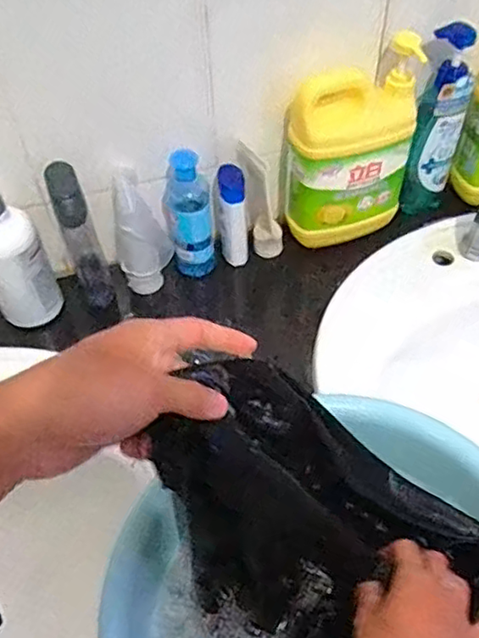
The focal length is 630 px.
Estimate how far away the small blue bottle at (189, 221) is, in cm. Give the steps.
Edges: (179, 148), (197, 278)
Real size ≈ 15.3 cm
Size in the image = √((197 - 179)² + (278 - 148)²) = 131 px
Depth = focal length × real size / size in the image = 630 × 15.3 / 131 = 73.6 cm
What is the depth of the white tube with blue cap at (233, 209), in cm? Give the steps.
Edges: (228, 163), (237, 267)
Real size ≈ 12.6 cm
Size in the image = √((237 - 228)² + (267 - 163)²) = 104 px
Depth = focal length × real size / size in the image = 630 × 12.6 / 104 = 76.3 cm
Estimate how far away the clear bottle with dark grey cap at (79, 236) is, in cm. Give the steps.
Edges: (54, 161), (104, 309)
Real size ≈ 17.5 cm
Size in the image = √((104 - 54)² + (309 - 161)²) = 156 px
Depth = focal length × real size / size in the image = 630 × 17.5 / 156 = 70.7 cm
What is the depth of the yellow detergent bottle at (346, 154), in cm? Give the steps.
Edges: (398, 33), (365, 235)
Real size ≈ 24.1 cm
Size in the image = √((398 - 365)² + (235 - 33)²) = 205 px
Depth = focal length × real size / size in the image = 630 × 24.1 / 205 = 74.1 cm
